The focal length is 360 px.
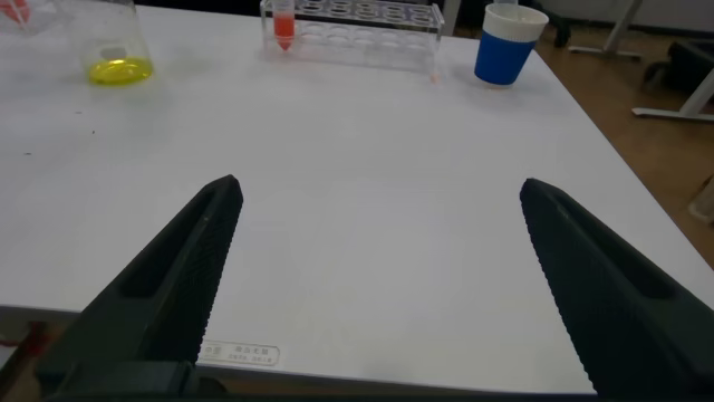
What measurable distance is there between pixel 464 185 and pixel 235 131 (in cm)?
23.8

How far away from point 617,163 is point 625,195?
0.191 feet

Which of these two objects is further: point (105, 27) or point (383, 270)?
point (105, 27)

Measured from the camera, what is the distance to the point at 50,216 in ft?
0.911

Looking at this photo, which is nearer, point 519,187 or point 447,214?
point 447,214

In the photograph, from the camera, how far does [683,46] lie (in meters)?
2.155

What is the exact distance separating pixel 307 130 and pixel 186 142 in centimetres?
12.1

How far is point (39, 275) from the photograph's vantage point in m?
0.241

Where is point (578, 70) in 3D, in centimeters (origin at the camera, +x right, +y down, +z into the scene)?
(150.7, -90.0, 241.1)

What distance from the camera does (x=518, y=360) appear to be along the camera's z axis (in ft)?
0.743

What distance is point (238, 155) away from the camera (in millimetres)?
348

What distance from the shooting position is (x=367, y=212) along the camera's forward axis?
1.013ft

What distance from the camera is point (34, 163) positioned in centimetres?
31.8

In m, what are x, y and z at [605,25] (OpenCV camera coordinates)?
(2.209, -1.581, 3.151)

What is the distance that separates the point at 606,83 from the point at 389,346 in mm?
2754

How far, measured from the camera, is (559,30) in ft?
8.612

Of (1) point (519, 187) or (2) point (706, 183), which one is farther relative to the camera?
(2) point (706, 183)
